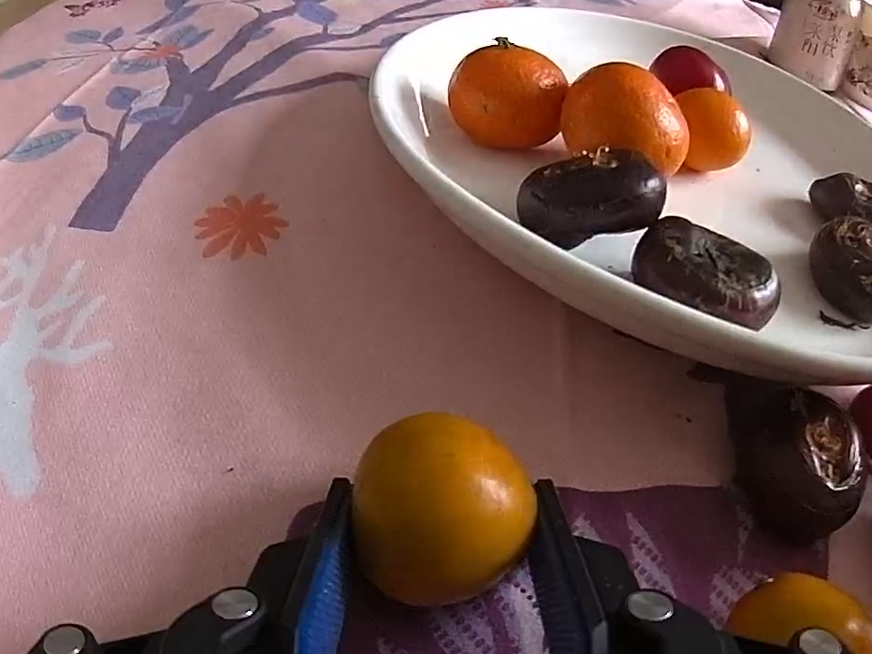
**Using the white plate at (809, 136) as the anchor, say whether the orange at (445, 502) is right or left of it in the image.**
left

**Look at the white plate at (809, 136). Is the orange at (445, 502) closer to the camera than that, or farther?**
closer

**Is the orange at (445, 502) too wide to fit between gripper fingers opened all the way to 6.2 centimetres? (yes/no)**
no

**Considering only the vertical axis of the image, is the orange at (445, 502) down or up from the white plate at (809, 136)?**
down

